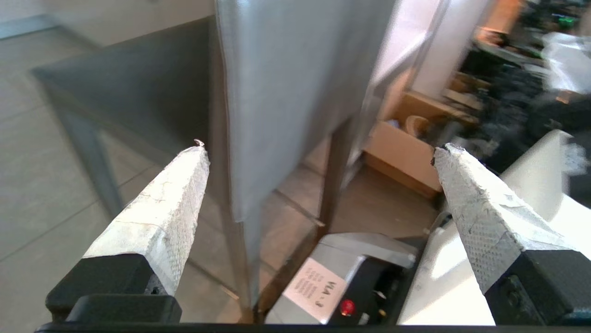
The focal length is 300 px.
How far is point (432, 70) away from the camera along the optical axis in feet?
3.803

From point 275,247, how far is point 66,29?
162.3cm

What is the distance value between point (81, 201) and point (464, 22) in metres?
1.443

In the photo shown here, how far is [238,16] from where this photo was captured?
7.88 inches

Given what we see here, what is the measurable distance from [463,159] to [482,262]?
1.67 inches

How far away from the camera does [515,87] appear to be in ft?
3.403

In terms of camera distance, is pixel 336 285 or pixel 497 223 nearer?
pixel 497 223

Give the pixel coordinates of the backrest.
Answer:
(286,92)

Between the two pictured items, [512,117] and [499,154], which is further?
[512,117]

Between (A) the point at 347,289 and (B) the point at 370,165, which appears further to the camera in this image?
(B) the point at 370,165

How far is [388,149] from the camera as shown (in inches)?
41.63

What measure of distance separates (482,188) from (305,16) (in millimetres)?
206

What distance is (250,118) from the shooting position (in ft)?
0.845

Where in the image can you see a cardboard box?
(401, 152)

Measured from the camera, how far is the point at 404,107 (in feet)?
3.778

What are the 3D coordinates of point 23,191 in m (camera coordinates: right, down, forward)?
(-0.911, 0.072, 0.973)

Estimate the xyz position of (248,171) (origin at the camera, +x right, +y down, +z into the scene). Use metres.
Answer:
(-0.049, 0.001, 0.303)

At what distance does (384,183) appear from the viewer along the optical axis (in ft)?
3.673

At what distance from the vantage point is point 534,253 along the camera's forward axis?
0.078 metres
